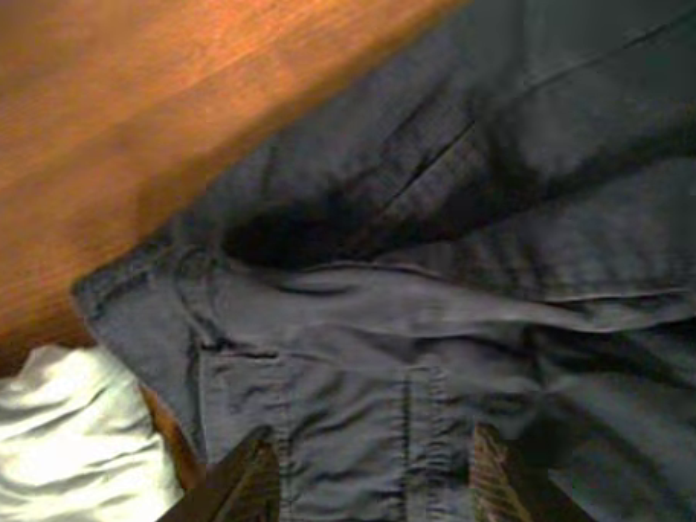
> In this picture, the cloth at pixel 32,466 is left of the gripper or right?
Left
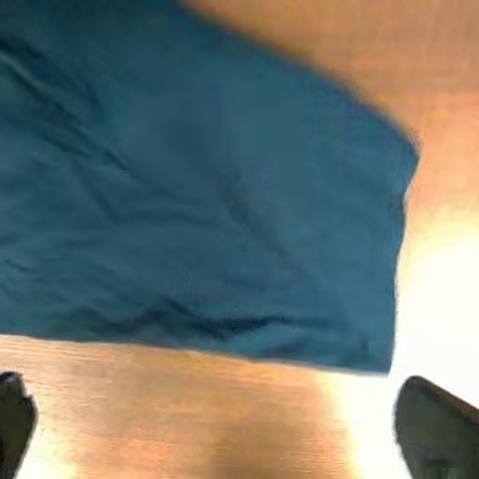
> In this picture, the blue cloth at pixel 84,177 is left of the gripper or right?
Left
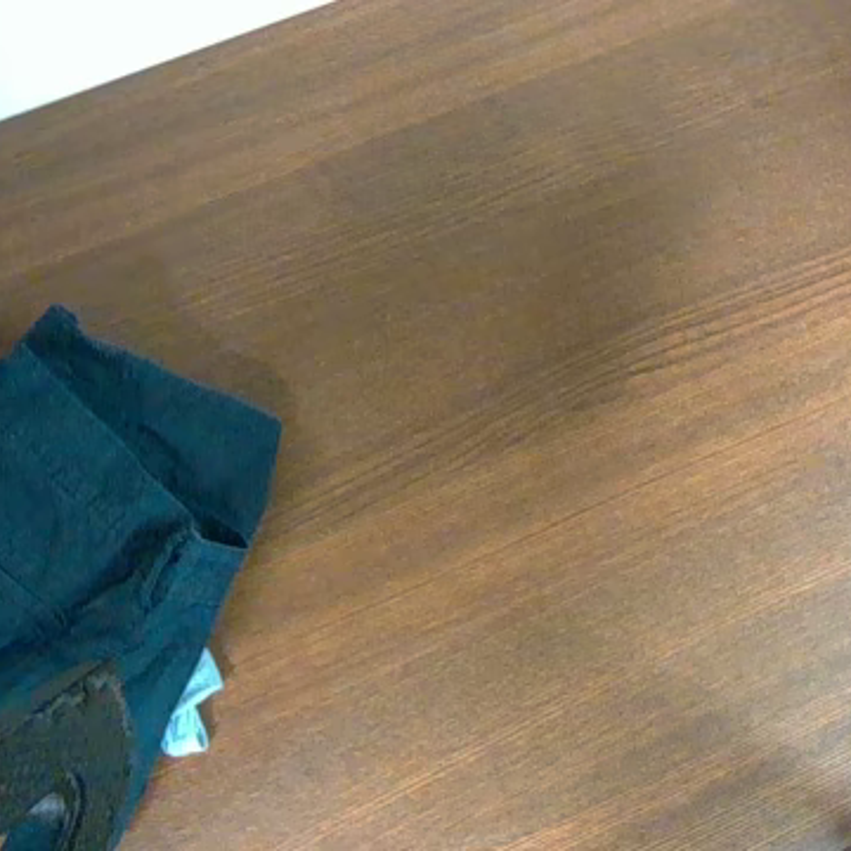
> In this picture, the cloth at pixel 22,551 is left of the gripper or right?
Left
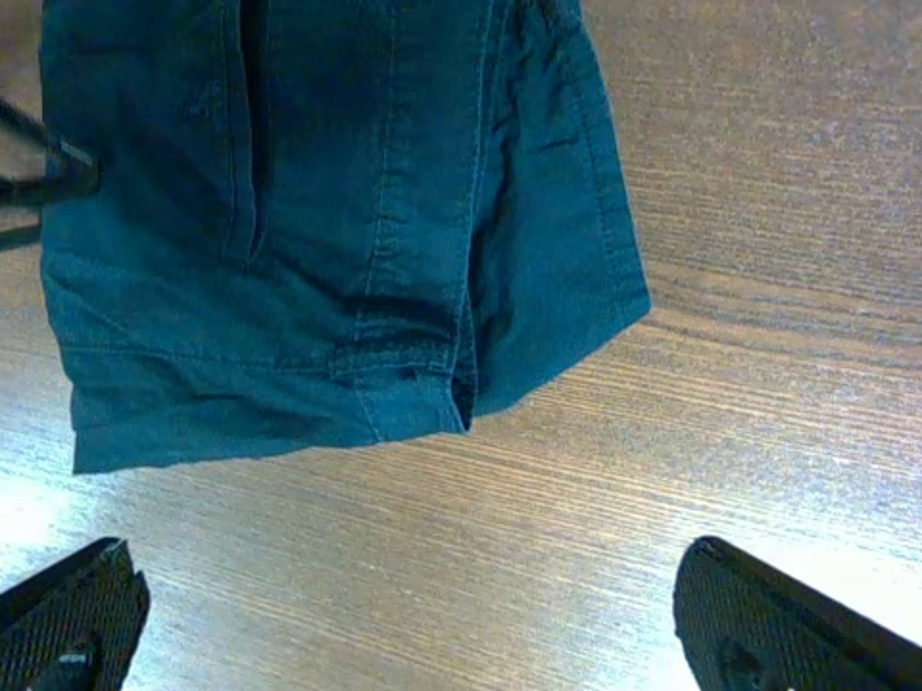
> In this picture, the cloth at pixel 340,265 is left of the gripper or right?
Left
